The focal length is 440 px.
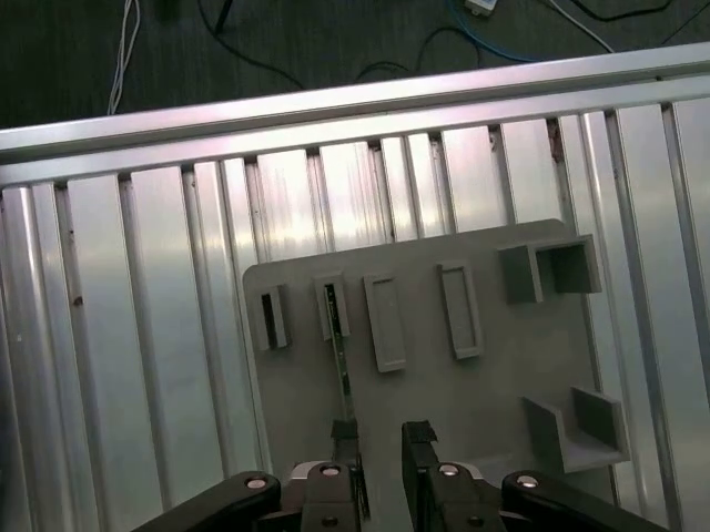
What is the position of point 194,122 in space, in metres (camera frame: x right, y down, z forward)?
(-0.100, -0.094, 0.275)

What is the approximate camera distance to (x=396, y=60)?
3.722 feet

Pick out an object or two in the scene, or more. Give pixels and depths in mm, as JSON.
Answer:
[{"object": "grey fixture plate", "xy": [487, 389], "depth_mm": 271}]

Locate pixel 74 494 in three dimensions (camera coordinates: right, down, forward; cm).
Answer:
(-17.0, 13.6, 26.6)

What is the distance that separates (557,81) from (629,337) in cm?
17.4

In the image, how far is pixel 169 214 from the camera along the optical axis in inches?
10.83

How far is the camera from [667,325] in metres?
0.286

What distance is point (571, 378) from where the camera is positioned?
27.4 cm

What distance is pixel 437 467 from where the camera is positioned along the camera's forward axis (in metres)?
0.113

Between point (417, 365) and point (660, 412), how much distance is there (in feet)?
0.546

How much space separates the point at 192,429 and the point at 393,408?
0.409 feet

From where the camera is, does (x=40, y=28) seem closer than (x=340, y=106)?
No

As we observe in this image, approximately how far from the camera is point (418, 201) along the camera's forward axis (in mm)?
282

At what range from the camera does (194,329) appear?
0.896 feet

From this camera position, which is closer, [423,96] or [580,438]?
[580,438]

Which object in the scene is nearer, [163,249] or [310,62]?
[163,249]

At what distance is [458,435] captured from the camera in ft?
0.885

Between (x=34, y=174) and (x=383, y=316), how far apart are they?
23.3 centimetres
